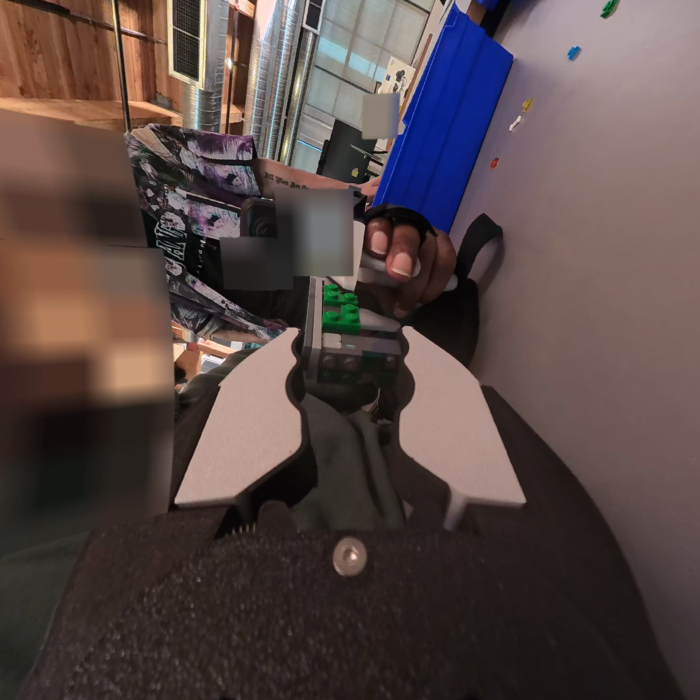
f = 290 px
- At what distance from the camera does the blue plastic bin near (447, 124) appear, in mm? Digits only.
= 377
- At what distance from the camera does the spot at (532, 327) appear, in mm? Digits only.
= 187
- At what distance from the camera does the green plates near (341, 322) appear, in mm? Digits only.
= 124
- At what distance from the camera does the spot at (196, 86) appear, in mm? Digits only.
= 2808
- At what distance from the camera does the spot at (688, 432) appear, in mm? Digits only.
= 99
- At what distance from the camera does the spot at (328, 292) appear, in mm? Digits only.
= 139
